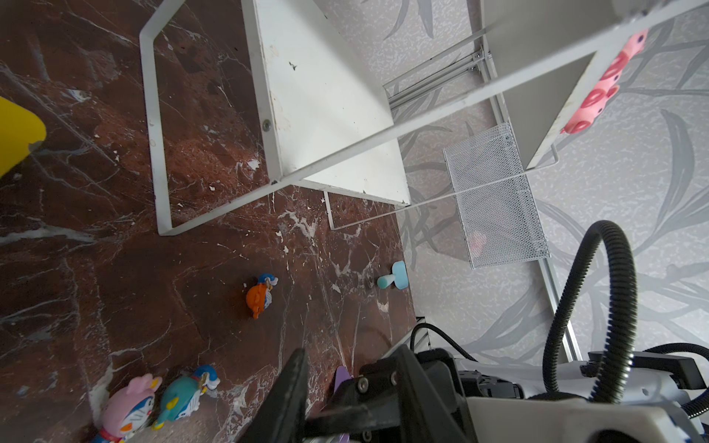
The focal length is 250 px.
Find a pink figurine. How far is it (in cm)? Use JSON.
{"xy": [129, 407], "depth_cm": 17.4}
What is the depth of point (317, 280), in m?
0.42
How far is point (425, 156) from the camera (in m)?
0.88
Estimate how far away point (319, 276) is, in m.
0.43
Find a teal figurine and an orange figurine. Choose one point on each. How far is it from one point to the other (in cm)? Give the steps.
Teal figurine: at (180, 397), depth ≈ 20.1 cm
Orange figurine: at (259, 292), depth ≈ 28.5 cm
Difference across the image ≈ 6.5 cm
Depth difference = 28.5 − 20.1 = 8.4 cm
Distance = √(difference across the image² + depth difference²) = √(6.5² + 8.4²) = 10.6 cm
